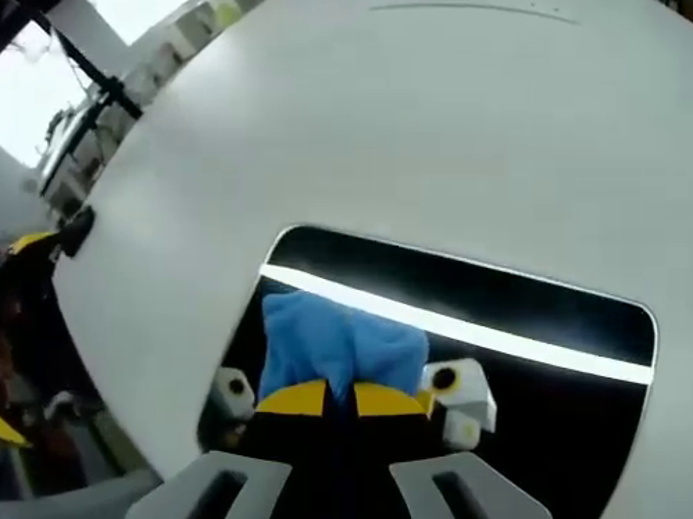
Q1. Which has the lower depth value, the surface at x=558, y=214 or the surface at x=229, y=89?
Options: the surface at x=229, y=89 | the surface at x=558, y=214
A1. the surface at x=558, y=214

Q2. Can you tell how far the surface at x=171, y=303 is from the camera?
Options: 20 cm | 11 cm
A2. 20 cm

Q3. Of the surface at x=127, y=276 and the surface at x=304, y=329, which is a longer way from the camera?
Options: the surface at x=127, y=276 | the surface at x=304, y=329
A3. the surface at x=127, y=276

Q4. the depth at the surface at x=497, y=194?
Options: 70 cm | 149 cm | 15 cm | 33 cm
A4. 15 cm

Q5. What is the depth value of the surface at x=236, y=373?
Options: 4 cm | 32 cm | 15 cm | 7 cm
A5. 15 cm

Q6. What is the true 3D distance from the surface at x=497, y=194 to the surface at x=236, y=373?
Options: 18 cm | 37 cm
A6. 18 cm

